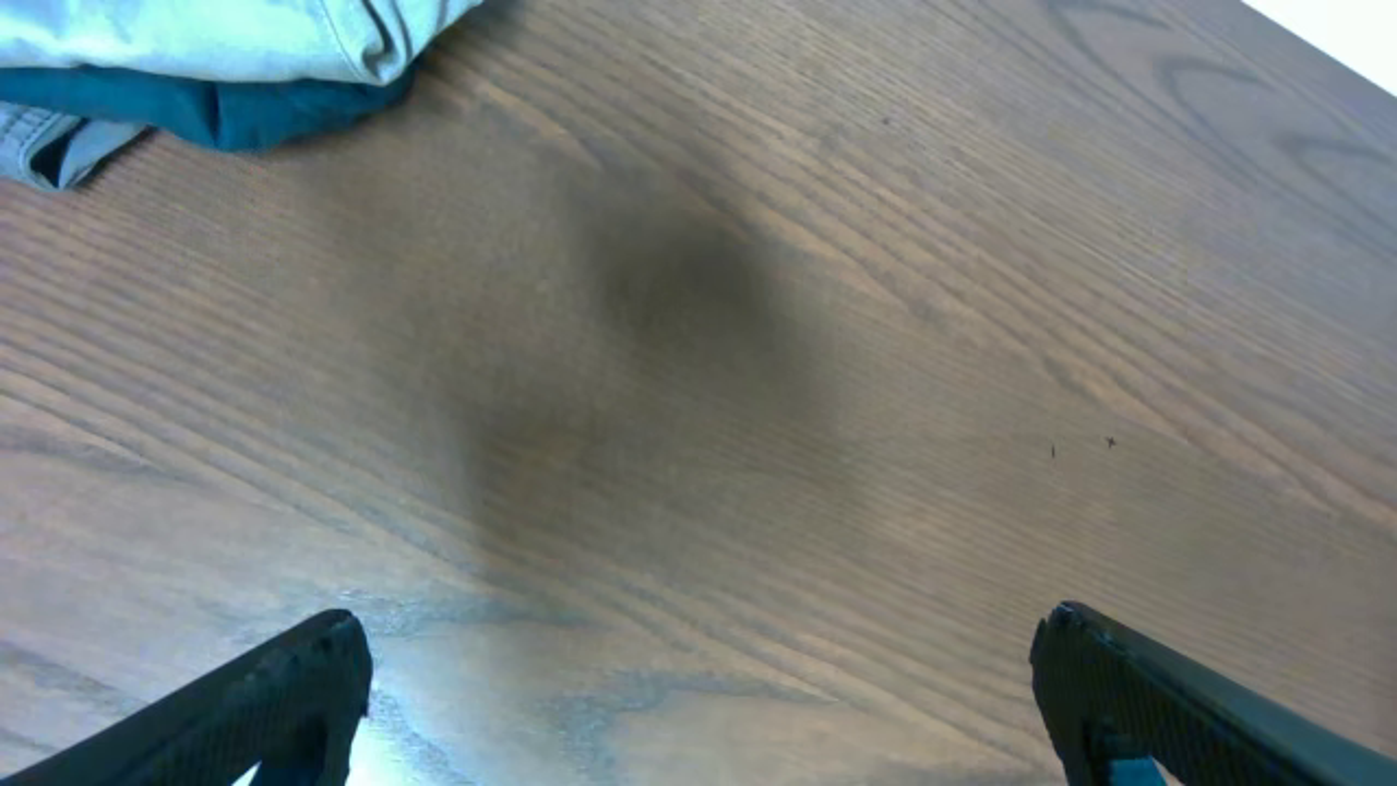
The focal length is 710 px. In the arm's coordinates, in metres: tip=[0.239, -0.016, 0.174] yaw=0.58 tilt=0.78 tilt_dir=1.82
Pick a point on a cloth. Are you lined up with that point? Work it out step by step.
Cloth: pixel (55, 145)
Spot straight below the gripper: (545, 611)
Error right in the picture ≈ -0.179 m
Error up in the picture ≈ 0.153 m
Picture right, in the arm's axes = (cos(yaw), sin(yaw)) = (cos(0.58), sin(0.58)) = (0.836, 0.548)
Picture up, in the arm's axes = (-sin(yaw), cos(yaw)) = (-0.548, 0.836)
Move = error right · picture right + error up · picture up = -0.179 · (0.836, 0.548) + 0.153 · (-0.548, 0.836) = (-0.233, 0.030) m
New position = tip + move = (0.239, -0.016) + (-0.233, 0.030) = (0.006, 0.014) m
Length of the move = √((-0.233)² + 0.030²) = 0.235 m
Lined up (within 0.02 m)? 0.235 ≥ 0.02, so no
